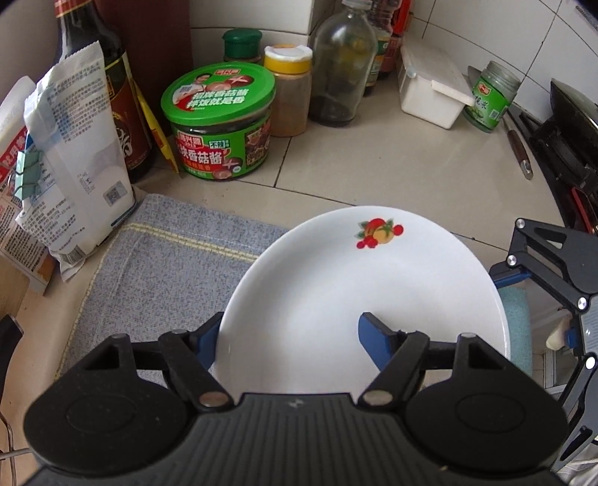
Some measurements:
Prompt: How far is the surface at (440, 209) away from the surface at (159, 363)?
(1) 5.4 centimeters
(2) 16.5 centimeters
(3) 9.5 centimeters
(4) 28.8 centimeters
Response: 4

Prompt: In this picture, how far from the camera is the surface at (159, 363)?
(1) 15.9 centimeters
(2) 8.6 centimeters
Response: 2

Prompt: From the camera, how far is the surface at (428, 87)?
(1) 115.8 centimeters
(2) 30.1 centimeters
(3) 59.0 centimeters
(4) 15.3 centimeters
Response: 2

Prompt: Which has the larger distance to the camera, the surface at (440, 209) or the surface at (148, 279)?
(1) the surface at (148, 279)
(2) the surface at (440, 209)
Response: 2

